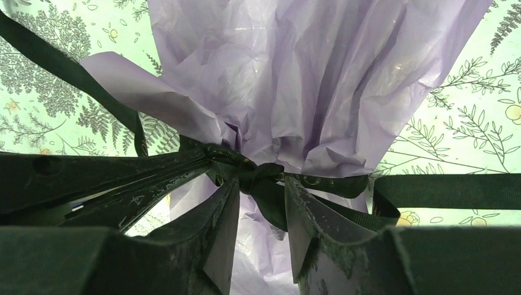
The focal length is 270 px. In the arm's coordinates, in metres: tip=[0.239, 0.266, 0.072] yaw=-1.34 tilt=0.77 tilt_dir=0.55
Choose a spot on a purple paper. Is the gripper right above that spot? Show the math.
Purple paper: at (309, 73)
Where the gripper would land: (261, 183)
Error right in the image: about 0.024 m
Error up in the image: about 0.061 m
Image right, in the arm's axes = (cos(yaw), sin(yaw)) = (cos(-1.34), sin(-1.34)) = (0.229, -0.973)
Image up, in the arm's axes = (-sin(yaw), cos(yaw)) = (0.973, 0.229)
Move = error right * image right + error up * image up = 0.024 * (0.229, -0.973) + 0.061 * (0.973, 0.229) = (0.065, -0.009) m
Goal = tip + move = (0.239, 0.266) + (0.065, -0.009) = (0.304, 0.257) m
Length of the move = sqrt(0.065^2 + (-0.009)^2) = 0.066 m
Lined up (within 0.02 m)? 0.066 >= 0.02, so no
